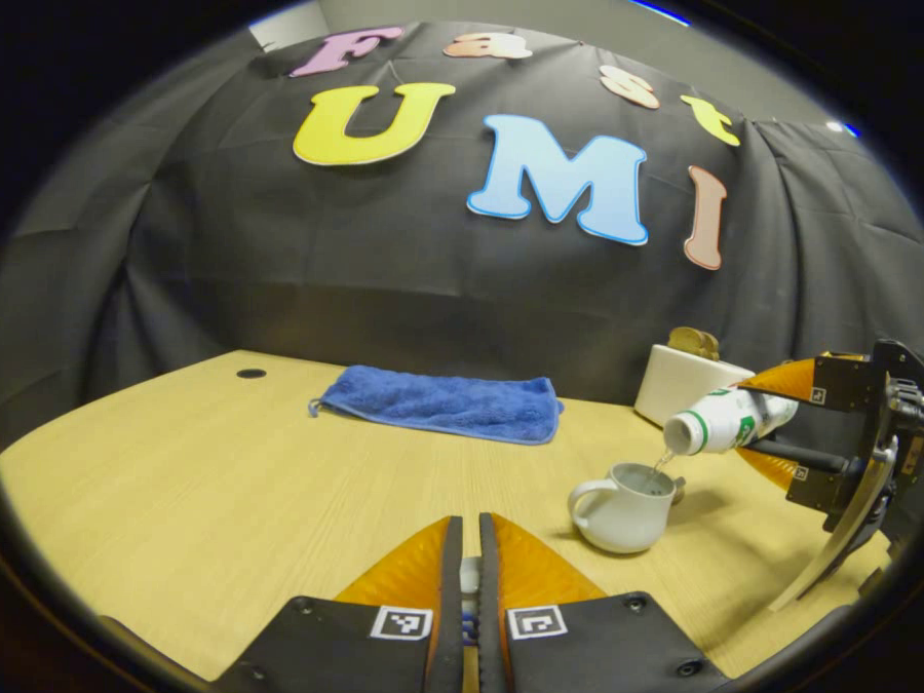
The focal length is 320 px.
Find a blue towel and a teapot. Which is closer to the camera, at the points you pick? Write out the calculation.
Blue towel: pixel (444, 406), depth ≈ 48.2 cm
Teapot: pixel (623, 506), depth ≈ 22.7 cm
Compare the depths: 22.7 < 48.2
Closer to the camera: teapot
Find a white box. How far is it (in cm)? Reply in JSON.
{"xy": [685, 385], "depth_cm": 52.5}
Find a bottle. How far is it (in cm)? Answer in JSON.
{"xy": [724, 421], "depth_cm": 21.4}
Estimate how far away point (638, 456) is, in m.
0.441
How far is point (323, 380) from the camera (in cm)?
57.4
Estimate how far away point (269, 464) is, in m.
0.284
